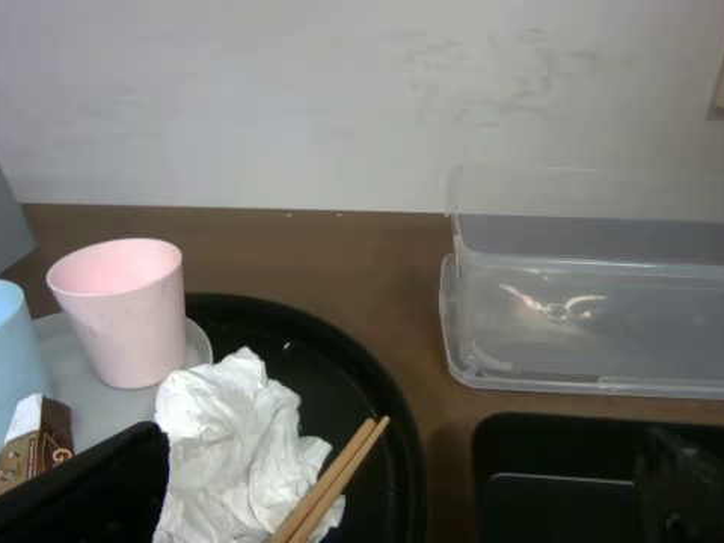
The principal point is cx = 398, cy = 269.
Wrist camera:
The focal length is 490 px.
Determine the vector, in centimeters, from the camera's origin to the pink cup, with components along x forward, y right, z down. 30.5, -16.0, 3.8
